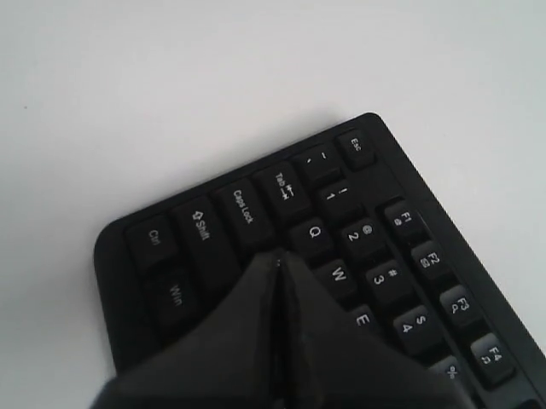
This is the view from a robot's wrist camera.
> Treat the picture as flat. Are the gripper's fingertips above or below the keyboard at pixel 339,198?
Below.
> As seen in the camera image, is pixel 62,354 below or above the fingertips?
Below.
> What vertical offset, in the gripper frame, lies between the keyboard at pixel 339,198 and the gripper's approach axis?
Up 0.7 cm.
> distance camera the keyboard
Approx. 17.7 cm.
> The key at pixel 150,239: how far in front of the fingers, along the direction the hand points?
Approx. 5.2 cm.
